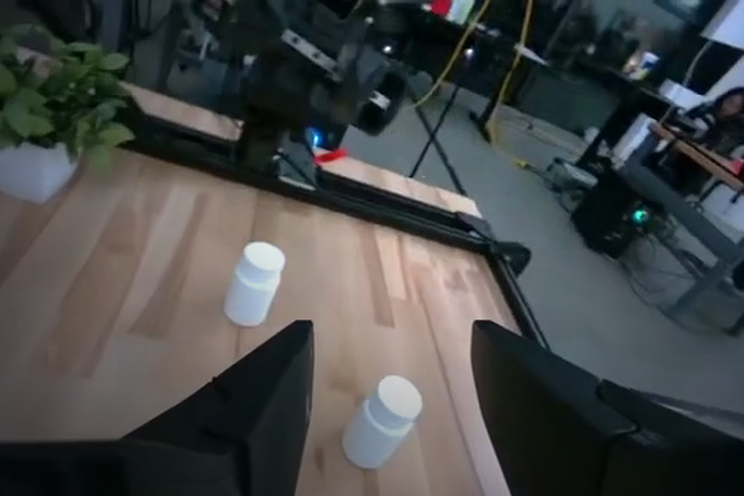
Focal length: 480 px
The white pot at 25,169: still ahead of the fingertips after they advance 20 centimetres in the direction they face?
Yes

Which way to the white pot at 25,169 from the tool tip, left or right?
Left for the white pot at 25,169.

